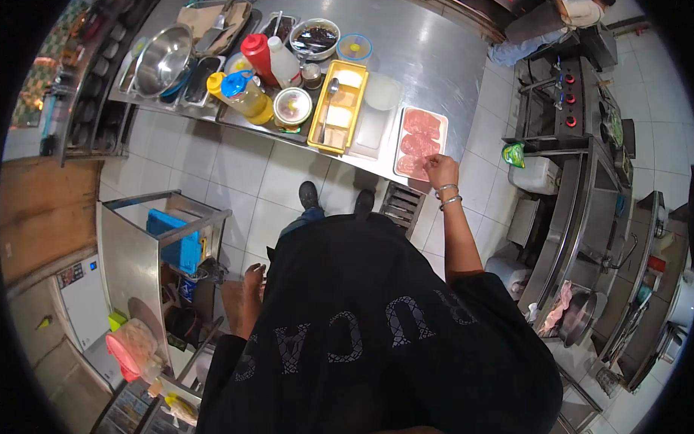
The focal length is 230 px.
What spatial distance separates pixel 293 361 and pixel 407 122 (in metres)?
0.641

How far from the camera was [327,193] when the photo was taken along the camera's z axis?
1.452m

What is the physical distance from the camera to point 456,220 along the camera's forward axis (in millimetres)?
479

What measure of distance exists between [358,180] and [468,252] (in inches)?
40.39

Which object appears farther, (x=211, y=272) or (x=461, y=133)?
(x=211, y=272)

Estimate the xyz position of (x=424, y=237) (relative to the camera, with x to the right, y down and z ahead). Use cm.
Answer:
(50.6, 13.4, 145.7)

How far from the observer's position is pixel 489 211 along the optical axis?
1.473 meters

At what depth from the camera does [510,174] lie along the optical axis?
4.493 ft

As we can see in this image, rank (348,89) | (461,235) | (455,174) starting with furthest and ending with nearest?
(348,89) > (455,174) > (461,235)

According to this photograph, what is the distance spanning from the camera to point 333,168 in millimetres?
1391

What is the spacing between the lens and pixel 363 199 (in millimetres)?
1413

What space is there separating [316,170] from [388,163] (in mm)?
802

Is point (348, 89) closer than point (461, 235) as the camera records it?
No

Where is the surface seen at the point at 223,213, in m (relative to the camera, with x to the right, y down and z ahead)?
(-0.760, -0.018, 1.281)

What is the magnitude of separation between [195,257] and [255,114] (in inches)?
36.96

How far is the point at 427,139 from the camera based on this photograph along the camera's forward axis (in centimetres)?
63.2

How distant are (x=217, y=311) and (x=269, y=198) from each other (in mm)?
1035

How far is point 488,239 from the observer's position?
1.498 metres

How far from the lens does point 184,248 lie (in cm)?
104.2

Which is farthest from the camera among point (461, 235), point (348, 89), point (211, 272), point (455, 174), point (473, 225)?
point (473, 225)

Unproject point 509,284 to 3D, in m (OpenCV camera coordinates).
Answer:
(1.074, 0.451, 1.207)

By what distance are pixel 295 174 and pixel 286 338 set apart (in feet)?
4.044

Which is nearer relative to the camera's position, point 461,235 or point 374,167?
point 461,235
